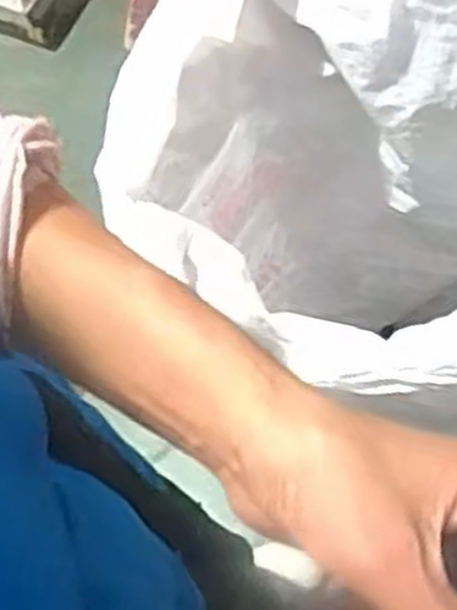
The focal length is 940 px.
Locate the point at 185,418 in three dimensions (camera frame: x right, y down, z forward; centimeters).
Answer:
(-1.4, 3.9, 32.6)

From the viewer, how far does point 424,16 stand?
590mm

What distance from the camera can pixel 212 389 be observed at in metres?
0.32

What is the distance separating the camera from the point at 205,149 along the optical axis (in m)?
0.69

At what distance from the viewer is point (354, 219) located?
87.5 cm

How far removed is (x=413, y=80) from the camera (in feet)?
2.05

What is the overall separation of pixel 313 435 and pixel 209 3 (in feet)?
1.19

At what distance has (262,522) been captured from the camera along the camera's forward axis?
325mm

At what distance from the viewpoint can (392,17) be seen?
23.23 inches

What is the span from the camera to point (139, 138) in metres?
0.58

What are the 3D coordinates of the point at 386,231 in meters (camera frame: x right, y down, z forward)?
(0.150, -0.069, 0.883)

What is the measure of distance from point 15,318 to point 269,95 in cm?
39.7

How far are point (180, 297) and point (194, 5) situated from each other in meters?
0.30

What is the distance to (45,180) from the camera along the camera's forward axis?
355 millimetres

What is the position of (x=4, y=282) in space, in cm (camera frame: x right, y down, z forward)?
(-7.7, -0.7, 34.0)

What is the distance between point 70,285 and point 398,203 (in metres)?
0.48

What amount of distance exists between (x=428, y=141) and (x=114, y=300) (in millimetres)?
398
